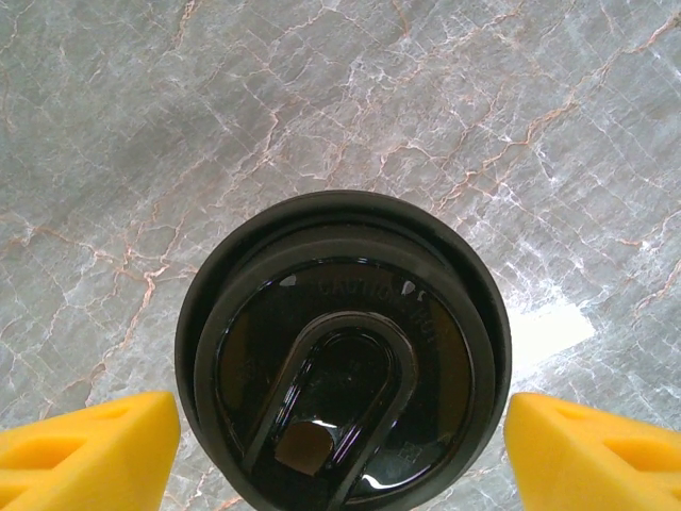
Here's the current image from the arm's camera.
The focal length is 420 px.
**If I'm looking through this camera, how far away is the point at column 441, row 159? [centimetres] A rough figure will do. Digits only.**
21

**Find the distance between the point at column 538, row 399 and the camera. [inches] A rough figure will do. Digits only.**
3

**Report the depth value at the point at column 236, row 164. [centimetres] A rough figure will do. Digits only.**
21

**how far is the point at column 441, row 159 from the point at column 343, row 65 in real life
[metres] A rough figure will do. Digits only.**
0.07

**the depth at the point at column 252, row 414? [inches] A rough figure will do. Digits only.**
4

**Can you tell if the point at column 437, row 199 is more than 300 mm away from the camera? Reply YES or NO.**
NO

